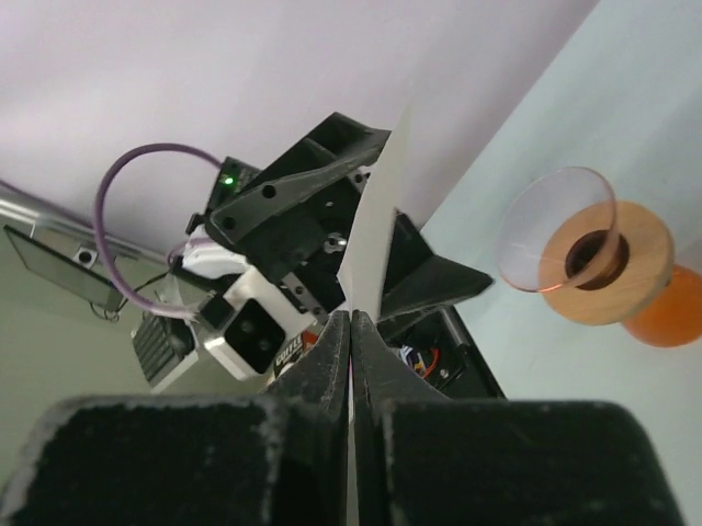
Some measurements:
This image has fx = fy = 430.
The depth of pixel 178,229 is 89.4 cm.
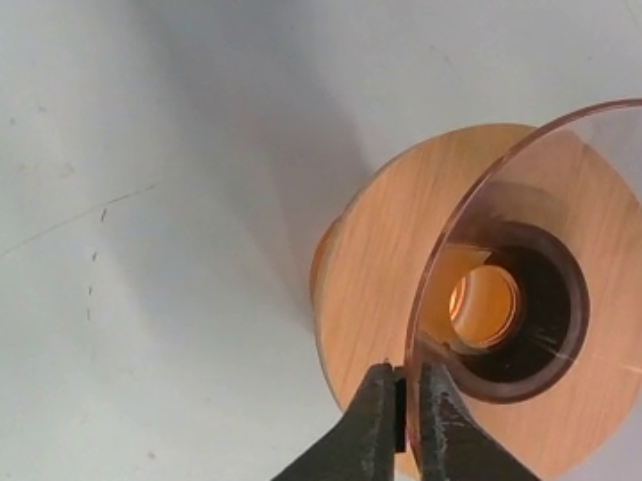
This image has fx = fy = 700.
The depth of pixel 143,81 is 33.1 cm.
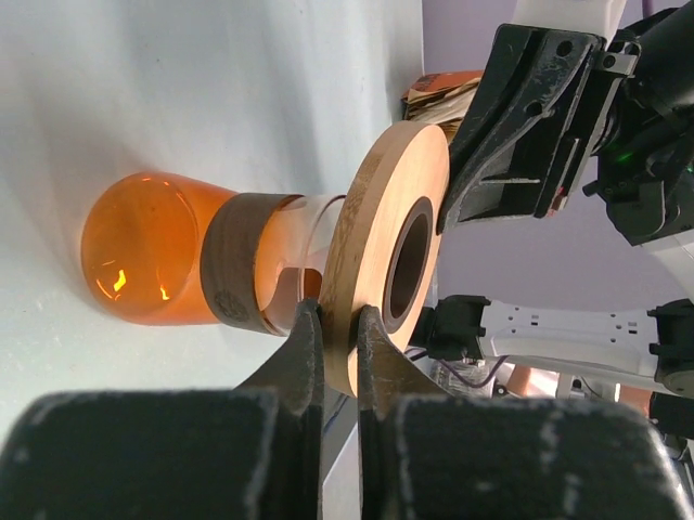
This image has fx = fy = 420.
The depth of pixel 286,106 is 36.6 cm.
